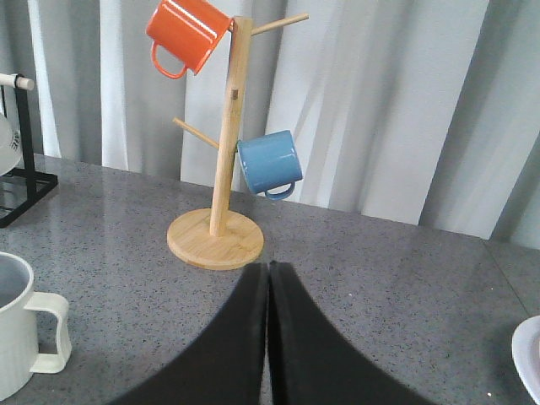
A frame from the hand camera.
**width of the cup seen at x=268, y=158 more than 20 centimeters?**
No.

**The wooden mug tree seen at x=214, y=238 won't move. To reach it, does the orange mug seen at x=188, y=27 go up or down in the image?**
Down.

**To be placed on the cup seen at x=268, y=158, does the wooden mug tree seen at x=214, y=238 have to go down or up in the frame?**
Up.

